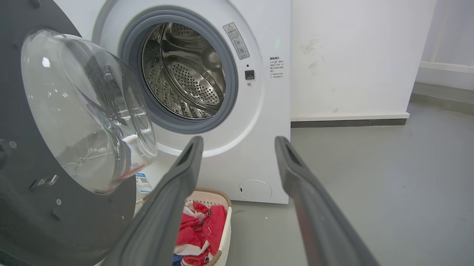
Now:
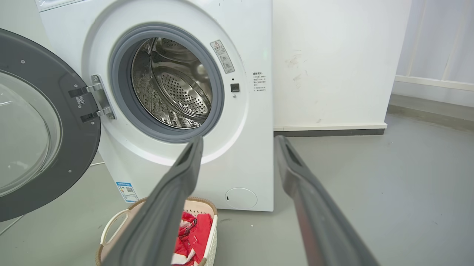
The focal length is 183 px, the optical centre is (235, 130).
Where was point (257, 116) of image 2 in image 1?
[273, 105]
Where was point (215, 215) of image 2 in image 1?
[229, 207]
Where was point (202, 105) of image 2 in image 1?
[213, 95]
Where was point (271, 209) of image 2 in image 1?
[286, 201]
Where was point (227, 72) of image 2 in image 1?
[241, 57]
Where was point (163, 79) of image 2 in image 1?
[173, 69]
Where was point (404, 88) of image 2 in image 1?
[429, 75]
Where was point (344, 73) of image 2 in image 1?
[365, 59]
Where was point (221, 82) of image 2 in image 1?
[235, 69]
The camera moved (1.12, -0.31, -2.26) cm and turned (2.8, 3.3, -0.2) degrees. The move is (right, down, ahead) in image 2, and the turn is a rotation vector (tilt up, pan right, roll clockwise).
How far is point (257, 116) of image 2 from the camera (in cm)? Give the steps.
In image 1: (273, 105)
Lens distortion: small
Corrected for the turn = (273, 105) rotated by (-2.8, -3.3, 0.2) degrees = (262, 114)
Disparity in x = 262 - 257 = 5 px, too small to triangulate
Depth by eye: about 49.3 cm
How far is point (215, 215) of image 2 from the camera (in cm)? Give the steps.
In image 1: (229, 207)
Lens distortion: small
Corrected for the turn = (229, 207) rotated by (-2.8, -3.3, 0.2) degrees = (218, 218)
Disparity in x = 218 - 215 = 3 px, too small to triangulate
Depth by eye: about 51.9 cm
